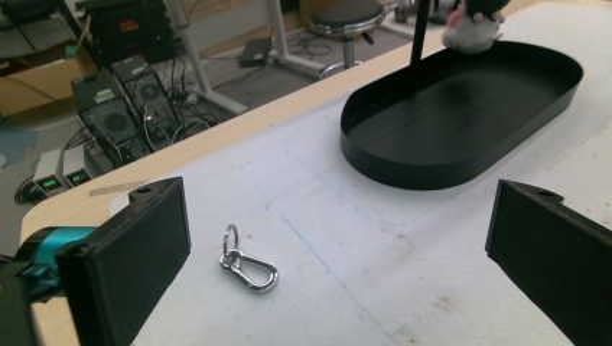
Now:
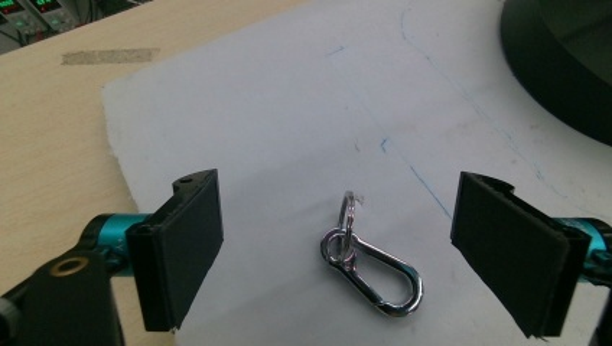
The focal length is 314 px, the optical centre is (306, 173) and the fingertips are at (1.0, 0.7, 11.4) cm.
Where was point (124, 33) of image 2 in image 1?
[128, 175]
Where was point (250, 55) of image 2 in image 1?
[197, 173]
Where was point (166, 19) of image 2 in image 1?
[155, 163]
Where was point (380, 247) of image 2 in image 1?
[255, 256]
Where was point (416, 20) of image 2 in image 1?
[294, 142]
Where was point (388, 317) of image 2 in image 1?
[258, 295]
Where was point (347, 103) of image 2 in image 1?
[249, 189]
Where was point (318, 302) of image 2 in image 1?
[217, 292]
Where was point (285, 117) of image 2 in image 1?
[212, 201]
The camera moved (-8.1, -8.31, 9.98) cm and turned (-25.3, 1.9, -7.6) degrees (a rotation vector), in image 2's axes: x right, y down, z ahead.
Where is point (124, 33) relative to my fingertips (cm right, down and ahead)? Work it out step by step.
In image 1: (128, 175)
Lens distortion: small
Without the rotation = (128, 175) rotated by (25.3, -1.9, 7.6) degrees = (102, -4)
Disparity in y = -4 - 33 = -37 px
Pixels from centre = -4 - 173 = -177 px
Depth = (focal length · move down - pixels from centre · move ahead) / disparity = (314 · (-8.31) - (-177) · 9.98) / (-37) = (-2609.34 - (-1766.46)) / (-37) = -842.88 / (-37) = 22.8 cm
Right of the camera ≈ -13.4 cm
Down from the camera ≈ -10.2 cm
From the fingertips = (right, down, depth) - fingertips = (-13.4, -10.2, 22.8) - (1.0, 0.7, 11.4) = (-14.4, -10.9, 11.4) cm
Is that point where the fingertips would close? no
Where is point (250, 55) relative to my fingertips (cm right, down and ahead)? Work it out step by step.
In image 1: (197, 173)
Lens distortion: small
Without the rotation = (197, 173) rotated by (25.3, -1.9, 7.6) degrees = (182, 6)
Disparity in x = 182 - 250 = -68 px
Pixels from centre = 182 - 306 = -124 px
Depth = (focal length · move right - pixels from centre · move ahead) / disparity = (314 · (-8.1) - (-124) · 9.98) / (-68) = (-2543.4 - (-1237.52)) / (-68) = -1305.88 / (-68) = 19.2 cm
Right of the camera = (x - centre x) · depth / focal length = (250 - 306) · 19.2 / 314 = -3.4 cm
Down from the camera = (y - centre y) · depth / focal length = (55 - 173) · 19.2 / 314 = -7.2 cm
From the fingertips = (right, down, depth) - fingertips = (-3.4, -7.2, 19.2) - (1.0, 0.7, 11.4) = (-4.4, -7.9, 7.8) cm
Is that point where the fingertips would close? no
